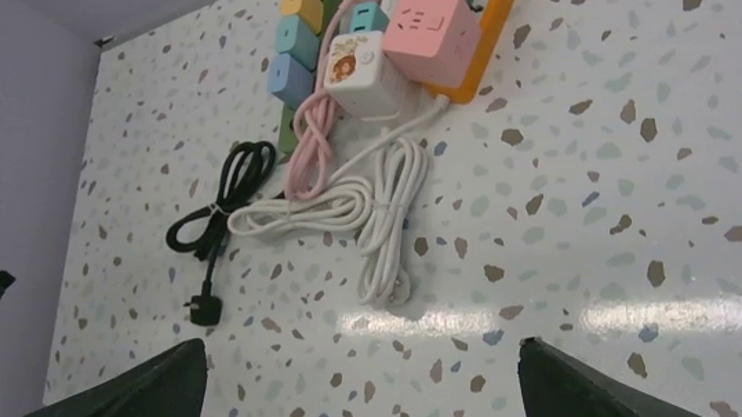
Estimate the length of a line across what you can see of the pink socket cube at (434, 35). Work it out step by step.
True span ≈ 8.0 cm
Endpoints: (390, 20), (474, 50)
Apparent span = √((474 - 390)² + (50 - 20)²) = 89 px
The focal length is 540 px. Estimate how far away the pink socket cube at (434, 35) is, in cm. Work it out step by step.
Depth = focal length · true span / apparent span = 540 · 8.0 / 89 = 48.5 cm
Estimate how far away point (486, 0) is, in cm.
50.0
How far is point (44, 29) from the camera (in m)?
0.877
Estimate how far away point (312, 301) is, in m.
0.575
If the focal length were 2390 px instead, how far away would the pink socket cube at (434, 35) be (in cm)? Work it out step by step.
Depth = focal length · true span / apparent span = 2390 · 8.0 / 89 = 214.8 cm
